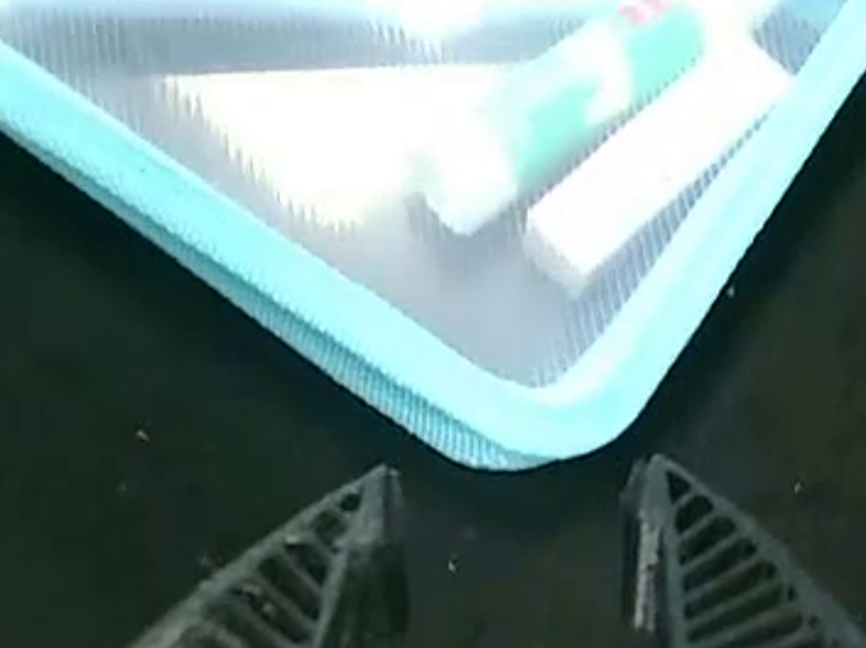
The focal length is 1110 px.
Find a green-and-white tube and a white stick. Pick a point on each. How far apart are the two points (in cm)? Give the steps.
Green-and-white tube: at (570, 99), depth ≈ 23.3 cm
White stick: at (658, 160), depth ≈ 22.9 cm
Offset across the image ≈ 2.3 cm
Depth offset = 23.3 - 22.9 = 0.4 cm
Distance = √(offset across the image² + depth offset²) = √(2.3² + 0.4²) = 2.3 cm
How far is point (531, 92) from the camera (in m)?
0.232
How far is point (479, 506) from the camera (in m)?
0.205
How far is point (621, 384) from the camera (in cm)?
20.0
